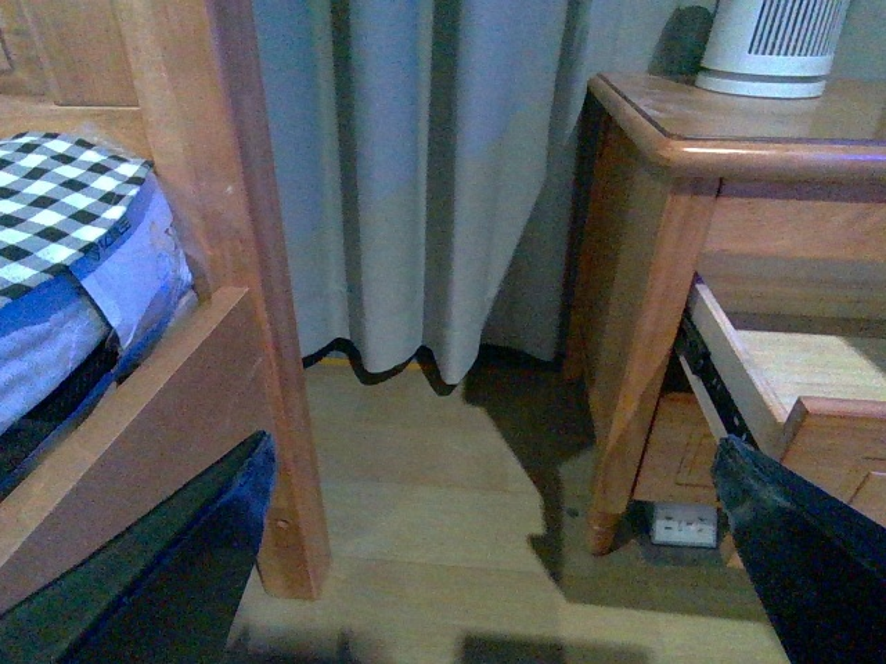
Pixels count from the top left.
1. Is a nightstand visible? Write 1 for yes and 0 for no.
1
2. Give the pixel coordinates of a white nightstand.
no white nightstand in this image
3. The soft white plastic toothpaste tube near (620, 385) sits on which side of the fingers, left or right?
can't see any soft white plastic toothpaste tube
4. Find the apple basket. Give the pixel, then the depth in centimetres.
no apple basket in this image
